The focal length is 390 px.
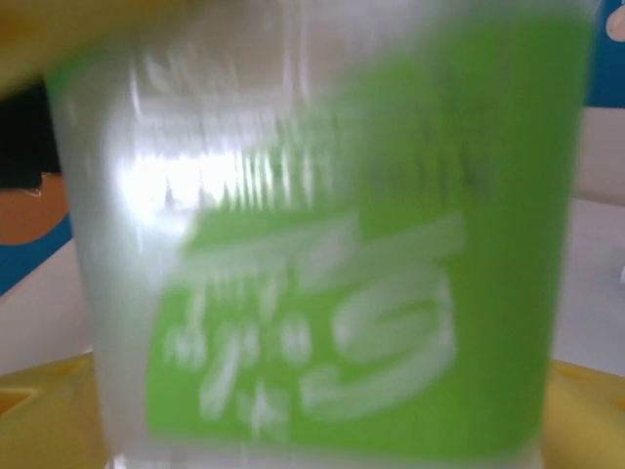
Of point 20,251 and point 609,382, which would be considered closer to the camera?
point 609,382

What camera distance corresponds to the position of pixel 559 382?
0.08 metres

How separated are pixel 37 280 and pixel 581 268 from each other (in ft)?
2.43

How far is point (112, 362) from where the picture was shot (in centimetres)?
8.1

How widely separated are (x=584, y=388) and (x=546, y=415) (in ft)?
0.04

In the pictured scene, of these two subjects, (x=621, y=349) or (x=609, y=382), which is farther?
(x=621, y=349)

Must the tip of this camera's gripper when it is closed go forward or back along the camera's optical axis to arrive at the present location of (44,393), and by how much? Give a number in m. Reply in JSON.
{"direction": "back", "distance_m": 0.025}

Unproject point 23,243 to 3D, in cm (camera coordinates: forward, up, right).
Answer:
(55.6, -1.4, -42.0)

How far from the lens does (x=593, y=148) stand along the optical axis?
17.57 inches

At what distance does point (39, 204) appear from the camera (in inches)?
21.95

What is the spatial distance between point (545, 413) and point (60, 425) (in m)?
0.10

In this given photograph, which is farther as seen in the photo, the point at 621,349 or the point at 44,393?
the point at 621,349

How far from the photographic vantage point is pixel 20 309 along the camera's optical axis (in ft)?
1.88

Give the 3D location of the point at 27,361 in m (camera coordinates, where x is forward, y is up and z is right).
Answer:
(0.601, -0.200, -0.448)

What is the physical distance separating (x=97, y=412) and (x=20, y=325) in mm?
642

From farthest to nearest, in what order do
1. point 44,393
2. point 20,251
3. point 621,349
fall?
1. point 20,251
2. point 621,349
3. point 44,393

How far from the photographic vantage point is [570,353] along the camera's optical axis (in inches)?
14.69

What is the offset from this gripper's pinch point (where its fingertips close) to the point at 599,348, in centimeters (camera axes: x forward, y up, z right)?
(27.4, -7.7, 27.8)

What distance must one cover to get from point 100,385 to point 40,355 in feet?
2.22

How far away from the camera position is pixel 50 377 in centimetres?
7.6

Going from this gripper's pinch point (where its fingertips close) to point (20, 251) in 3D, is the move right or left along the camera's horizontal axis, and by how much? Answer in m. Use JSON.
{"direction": "left", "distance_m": 0.425}

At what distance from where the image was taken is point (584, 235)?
0.45 m

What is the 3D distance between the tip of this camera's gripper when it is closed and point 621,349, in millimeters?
404

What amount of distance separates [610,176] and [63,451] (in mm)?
572

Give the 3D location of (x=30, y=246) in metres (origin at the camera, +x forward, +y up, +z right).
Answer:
(0.563, -0.018, -0.415)

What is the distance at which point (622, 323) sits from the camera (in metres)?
0.38

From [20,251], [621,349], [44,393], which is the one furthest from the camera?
[20,251]
